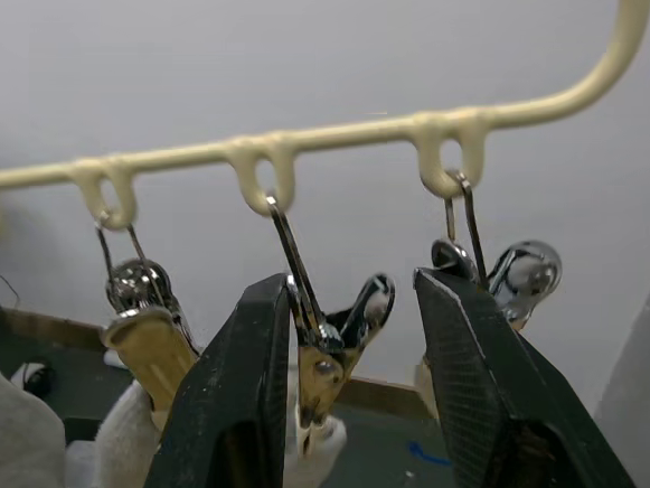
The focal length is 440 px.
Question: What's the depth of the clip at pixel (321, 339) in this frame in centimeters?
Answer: 11.4

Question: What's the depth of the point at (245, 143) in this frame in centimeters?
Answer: 12.4

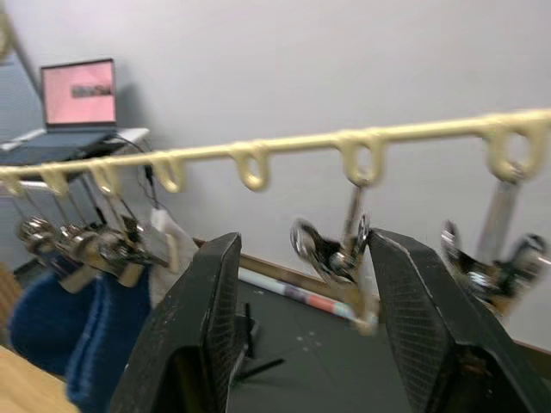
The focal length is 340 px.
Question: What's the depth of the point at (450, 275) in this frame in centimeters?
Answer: 7.1

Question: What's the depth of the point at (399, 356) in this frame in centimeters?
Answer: 8.0

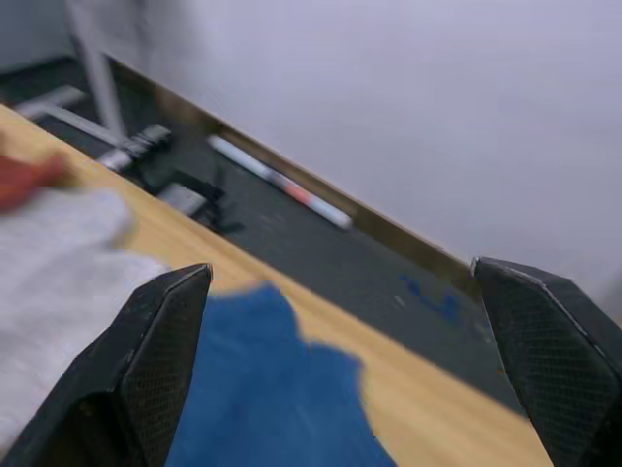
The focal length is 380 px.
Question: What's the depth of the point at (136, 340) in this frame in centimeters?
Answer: 6.5

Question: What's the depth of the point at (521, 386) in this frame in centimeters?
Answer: 8.2

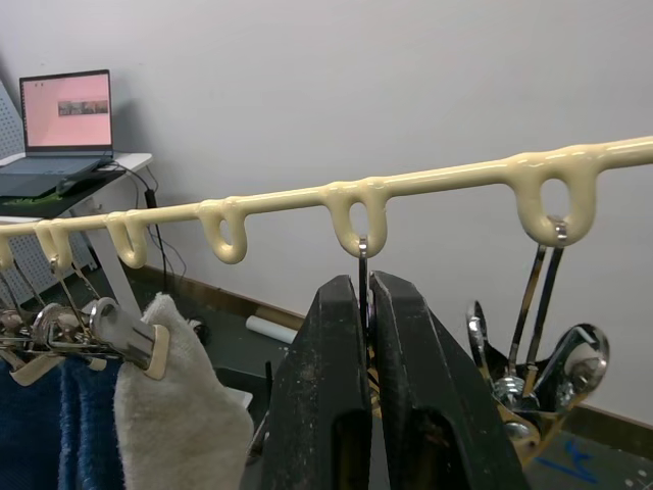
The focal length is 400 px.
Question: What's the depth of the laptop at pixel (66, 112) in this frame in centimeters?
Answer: 105.7

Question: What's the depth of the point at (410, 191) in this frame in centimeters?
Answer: 10.7

